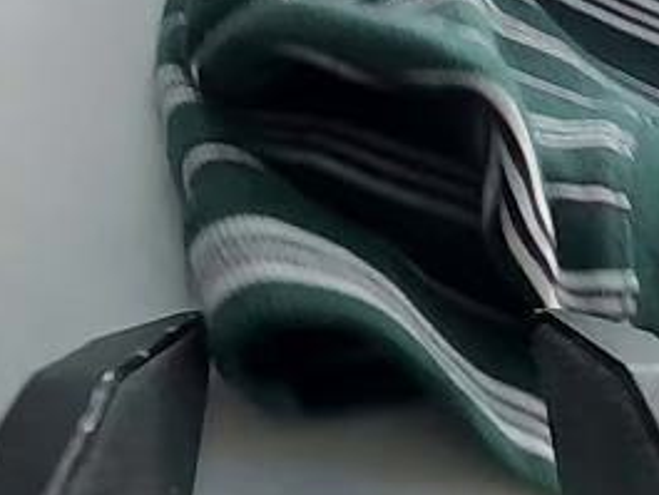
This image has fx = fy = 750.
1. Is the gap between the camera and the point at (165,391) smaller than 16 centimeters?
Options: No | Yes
Yes
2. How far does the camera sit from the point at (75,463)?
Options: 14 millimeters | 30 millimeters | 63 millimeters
63 millimeters
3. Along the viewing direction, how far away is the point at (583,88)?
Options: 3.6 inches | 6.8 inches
6.8 inches
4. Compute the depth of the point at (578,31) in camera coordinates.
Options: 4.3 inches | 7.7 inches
7.7 inches
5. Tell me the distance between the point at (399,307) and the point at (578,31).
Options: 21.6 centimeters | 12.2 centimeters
12.2 centimeters
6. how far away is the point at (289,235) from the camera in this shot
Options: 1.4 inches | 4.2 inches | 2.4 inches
4.2 inches
